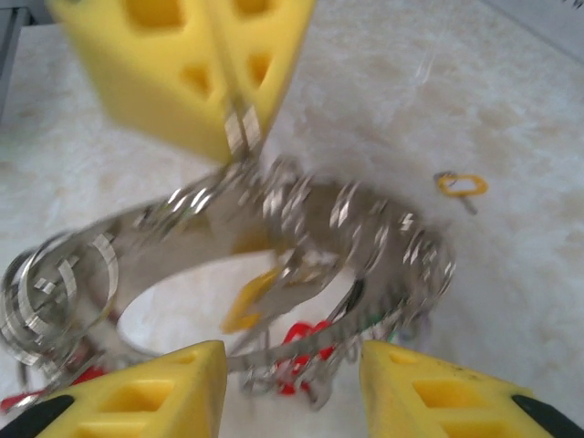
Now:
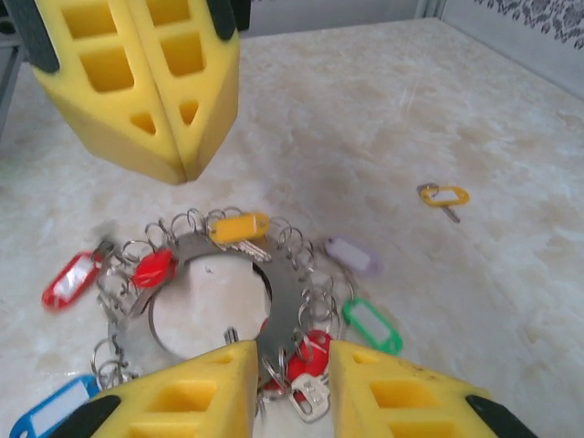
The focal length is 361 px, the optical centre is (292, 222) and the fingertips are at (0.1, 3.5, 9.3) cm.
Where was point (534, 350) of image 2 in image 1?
[546, 350]
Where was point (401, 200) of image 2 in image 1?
[417, 188]
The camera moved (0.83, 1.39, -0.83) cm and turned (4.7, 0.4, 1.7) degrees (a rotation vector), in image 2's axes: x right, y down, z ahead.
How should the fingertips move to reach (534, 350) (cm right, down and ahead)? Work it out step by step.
Same point in image 1: (546, 350)
Lens distortion: small
Corrected for the turn = (546, 350) rotated by (-4.7, -0.4, -1.7) degrees = (555, 376)
Disparity in y = 376 - 350 = 26 px
Pixels from centre = 376 - 222 = 154 px
Depth = (focal length * move down - pixels from centre * move ahead) / disparity = (361 * 1.39 - 154 * (-0.83)) / 26 = (501.79 - (-127.82)) / 26 = 629.61 / 26 = 24.2 cm
Right of the camera ≈ 16.5 cm
Down from the camera ≈ 8.7 cm
Offset = (right, down, depth) - fingertips = (16.5, 8.7, 24.2) - (0.1, 3.5, 9.3) = (16.4, 5.2, 14.9) cm
Between the fingers? no
